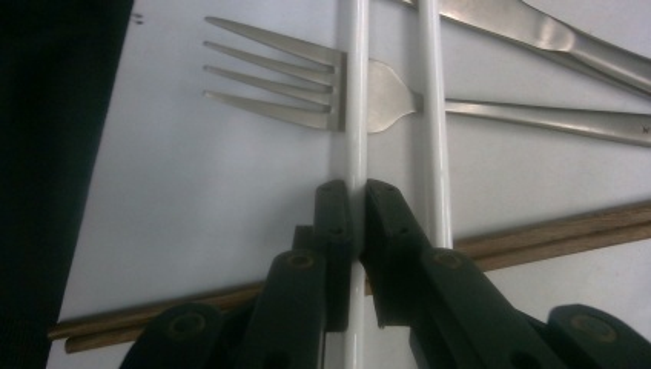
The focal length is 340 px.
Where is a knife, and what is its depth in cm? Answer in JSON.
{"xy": [507, 19], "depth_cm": 10.9}
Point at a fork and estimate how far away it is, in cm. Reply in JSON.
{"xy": [393, 102], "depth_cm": 10.7}
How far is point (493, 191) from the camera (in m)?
0.12
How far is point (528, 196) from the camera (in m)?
0.12
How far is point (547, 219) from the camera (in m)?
0.13
